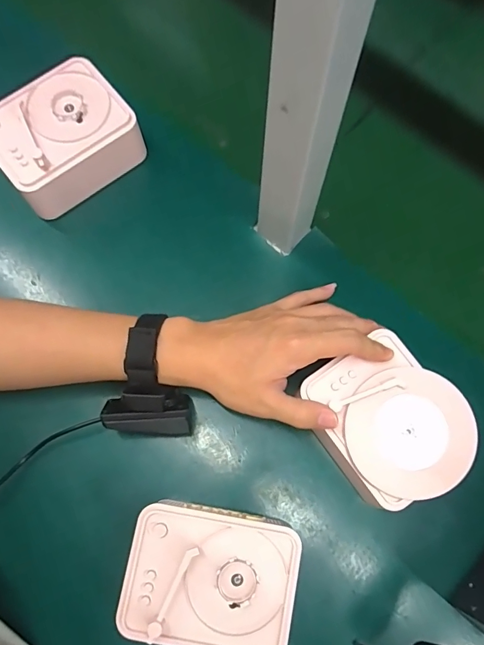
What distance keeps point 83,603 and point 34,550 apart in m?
0.061

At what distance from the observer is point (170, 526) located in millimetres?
295

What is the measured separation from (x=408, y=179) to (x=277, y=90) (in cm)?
23.6

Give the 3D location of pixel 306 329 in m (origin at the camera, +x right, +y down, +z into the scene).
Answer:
(0.052, 0.011, 0.334)

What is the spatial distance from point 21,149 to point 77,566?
14.46 inches

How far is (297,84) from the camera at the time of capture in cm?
27.7

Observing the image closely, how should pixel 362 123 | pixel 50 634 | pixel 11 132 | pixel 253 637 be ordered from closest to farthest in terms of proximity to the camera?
1. pixel 253 637
2. pixel 50 634
3. pixel 11 132
4. pixel 362 123

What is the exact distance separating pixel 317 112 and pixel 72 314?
230 millimetres

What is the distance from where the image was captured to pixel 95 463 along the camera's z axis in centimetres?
35.8

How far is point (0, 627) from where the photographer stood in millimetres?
269

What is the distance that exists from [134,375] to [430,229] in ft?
1.094

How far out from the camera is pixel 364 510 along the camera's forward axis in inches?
13.67

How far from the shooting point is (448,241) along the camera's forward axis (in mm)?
450

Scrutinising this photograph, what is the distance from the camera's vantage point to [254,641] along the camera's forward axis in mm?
264

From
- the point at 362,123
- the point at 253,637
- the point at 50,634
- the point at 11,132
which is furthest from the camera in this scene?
the point at 362,123

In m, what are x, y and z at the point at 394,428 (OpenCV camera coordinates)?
(0.122, 0.088, 0.318)

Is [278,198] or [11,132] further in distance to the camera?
[11,132]

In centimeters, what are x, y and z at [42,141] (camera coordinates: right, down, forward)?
(-17.7, -15.2, 41.6)

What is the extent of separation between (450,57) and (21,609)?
0.706 m

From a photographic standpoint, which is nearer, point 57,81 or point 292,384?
point 292,384

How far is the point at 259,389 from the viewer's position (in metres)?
0.320

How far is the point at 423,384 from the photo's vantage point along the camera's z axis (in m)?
0.324

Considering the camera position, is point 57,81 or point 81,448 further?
point 57,81
